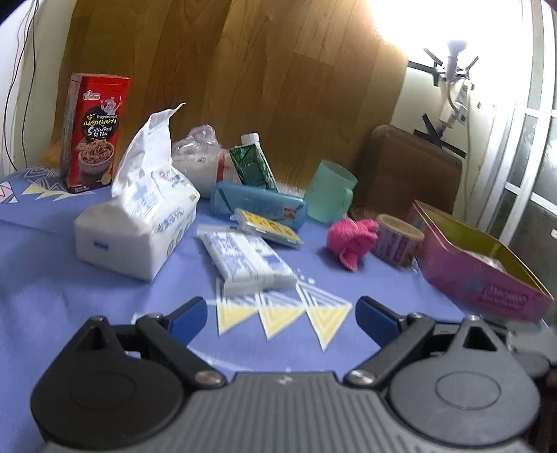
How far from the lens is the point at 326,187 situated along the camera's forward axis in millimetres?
461

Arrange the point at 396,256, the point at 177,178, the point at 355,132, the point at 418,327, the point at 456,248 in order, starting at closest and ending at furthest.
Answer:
the point at 418,327 → the point at 177,178 → the point at 456,248 → the point at 396,256 → the point at 355,132

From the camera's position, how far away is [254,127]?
0.487 metres

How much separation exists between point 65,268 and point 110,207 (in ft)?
0.261

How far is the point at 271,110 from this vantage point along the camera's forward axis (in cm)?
47.6

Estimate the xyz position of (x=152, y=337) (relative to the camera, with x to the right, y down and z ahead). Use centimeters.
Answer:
(-4.5, 3.3, 7.5)

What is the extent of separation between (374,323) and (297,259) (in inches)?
8.01

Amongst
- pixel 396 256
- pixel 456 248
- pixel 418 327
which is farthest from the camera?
pixel 396 256

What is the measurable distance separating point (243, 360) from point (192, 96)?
47.3 cm

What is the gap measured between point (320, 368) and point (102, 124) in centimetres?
42.9

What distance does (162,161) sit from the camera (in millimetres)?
263

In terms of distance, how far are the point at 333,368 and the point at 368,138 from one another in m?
0.515

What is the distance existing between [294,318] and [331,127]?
1.439ft

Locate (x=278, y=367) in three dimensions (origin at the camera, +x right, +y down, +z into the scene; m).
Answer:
(-0.005, 0.090, 0.167)

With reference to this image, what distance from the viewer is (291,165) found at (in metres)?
0.542

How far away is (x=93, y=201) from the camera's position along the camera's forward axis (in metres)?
0.298

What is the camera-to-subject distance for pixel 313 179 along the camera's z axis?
1.585ft

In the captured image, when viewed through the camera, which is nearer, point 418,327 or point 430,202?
point 418,327

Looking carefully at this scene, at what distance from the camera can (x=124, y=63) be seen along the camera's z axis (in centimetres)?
34.7

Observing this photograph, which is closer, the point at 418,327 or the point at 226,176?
the point at 418,327

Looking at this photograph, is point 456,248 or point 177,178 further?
point 456,248

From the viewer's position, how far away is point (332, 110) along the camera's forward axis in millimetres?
497

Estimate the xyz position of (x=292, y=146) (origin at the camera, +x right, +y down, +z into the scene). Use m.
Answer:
(0.017, -0.195, 0.523)
